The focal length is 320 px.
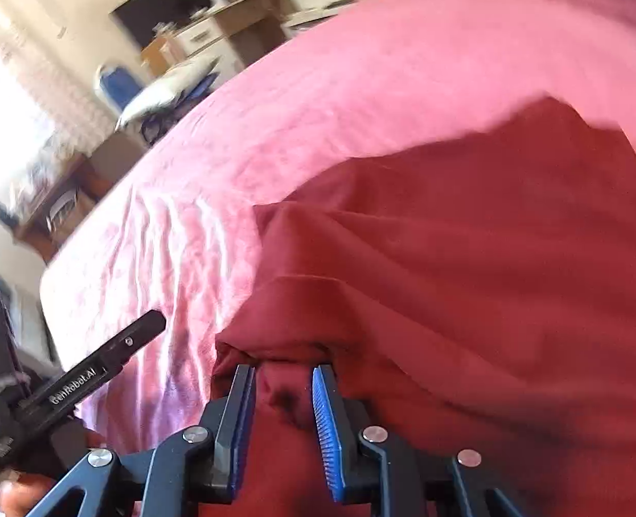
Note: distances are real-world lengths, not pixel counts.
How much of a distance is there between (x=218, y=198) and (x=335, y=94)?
25.5cm

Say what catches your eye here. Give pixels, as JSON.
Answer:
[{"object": "garment", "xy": [494, 265]}]

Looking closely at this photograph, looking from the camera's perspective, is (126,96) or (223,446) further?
(126,96)

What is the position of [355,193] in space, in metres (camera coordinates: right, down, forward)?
(0.035, -0.059, 0.283)

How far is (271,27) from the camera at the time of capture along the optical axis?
72.94 inches

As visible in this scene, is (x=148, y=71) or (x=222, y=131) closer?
(x=222, y=131)

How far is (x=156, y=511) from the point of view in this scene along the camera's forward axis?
0.138 ft

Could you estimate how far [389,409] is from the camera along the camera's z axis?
0.567 feet

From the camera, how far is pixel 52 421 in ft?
0.428

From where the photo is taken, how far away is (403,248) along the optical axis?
0.229 metres

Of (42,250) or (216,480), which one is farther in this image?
(42,250)

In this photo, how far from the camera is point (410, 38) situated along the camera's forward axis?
0.549 m

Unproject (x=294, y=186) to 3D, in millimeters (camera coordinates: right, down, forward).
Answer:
(-24, -80, 344)

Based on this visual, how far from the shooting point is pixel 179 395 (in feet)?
0.768

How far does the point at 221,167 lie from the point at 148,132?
1002 mm

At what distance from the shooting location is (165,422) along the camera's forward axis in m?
0.221

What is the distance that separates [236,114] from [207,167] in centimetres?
18.6

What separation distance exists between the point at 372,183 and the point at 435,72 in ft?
0.944
